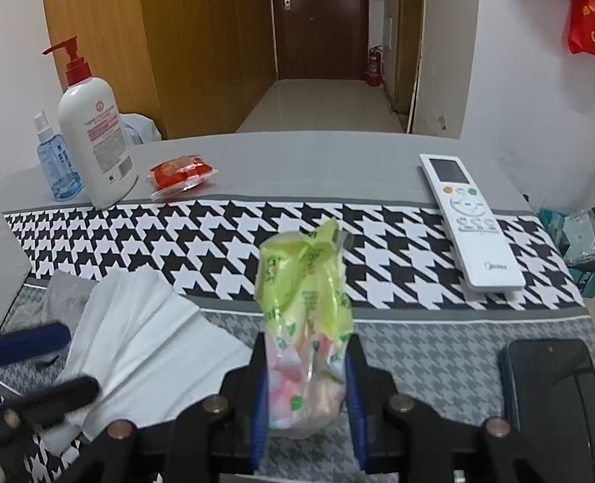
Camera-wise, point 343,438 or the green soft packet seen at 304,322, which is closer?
The green soft packet seen at 304,322
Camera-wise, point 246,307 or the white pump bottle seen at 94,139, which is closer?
Point 246,307
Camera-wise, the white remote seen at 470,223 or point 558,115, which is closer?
The white remote seen at 470,223
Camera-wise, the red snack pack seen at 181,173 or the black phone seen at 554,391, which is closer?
The black phone
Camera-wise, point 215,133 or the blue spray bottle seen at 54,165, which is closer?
The blue spray bottle seen at 54,165
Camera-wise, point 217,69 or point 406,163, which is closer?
Point 406,163
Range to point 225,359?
18.4 cm
